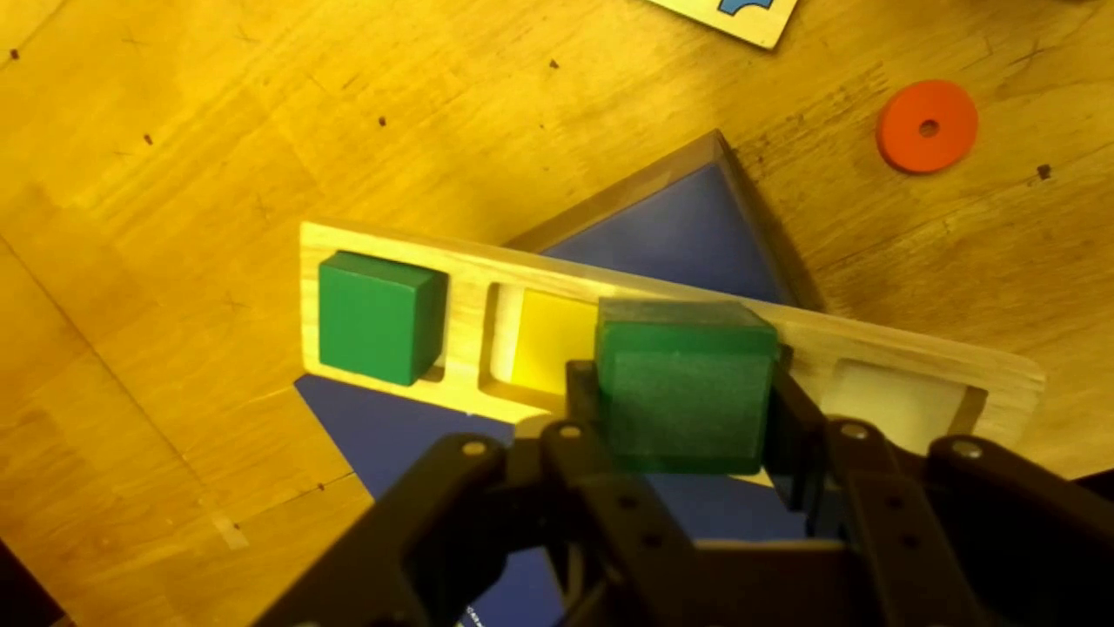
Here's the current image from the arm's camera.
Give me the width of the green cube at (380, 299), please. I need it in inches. Probably around 1.5 inches.
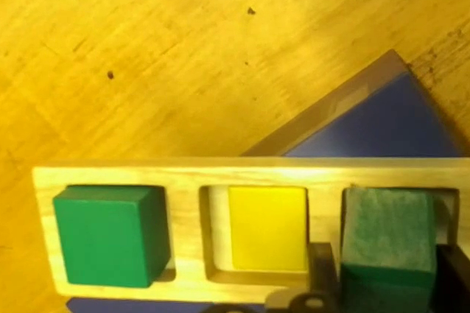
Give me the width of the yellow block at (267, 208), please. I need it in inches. Probably around 1.1 inches.
